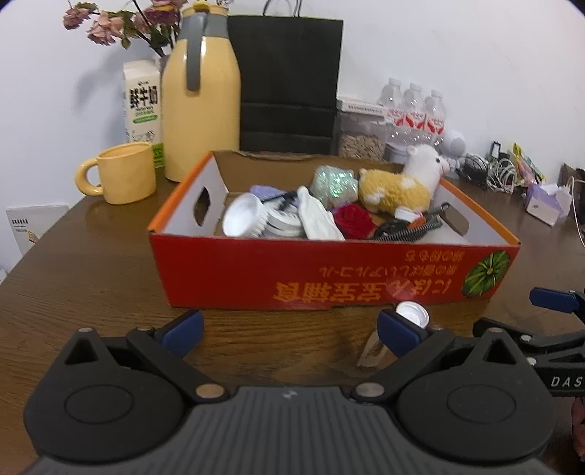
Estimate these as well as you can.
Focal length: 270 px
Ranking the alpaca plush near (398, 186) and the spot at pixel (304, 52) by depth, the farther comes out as the spot at pixel (304, 52).
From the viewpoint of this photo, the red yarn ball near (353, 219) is 29.3 centimetres away.
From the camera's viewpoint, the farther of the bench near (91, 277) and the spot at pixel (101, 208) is the spot at pixel (101, 208).
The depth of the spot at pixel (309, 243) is 17.4 centimetres.
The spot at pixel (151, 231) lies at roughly 16.8 centimetres from the camera.
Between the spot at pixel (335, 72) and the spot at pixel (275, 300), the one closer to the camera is the spot at pixel (275, 300).
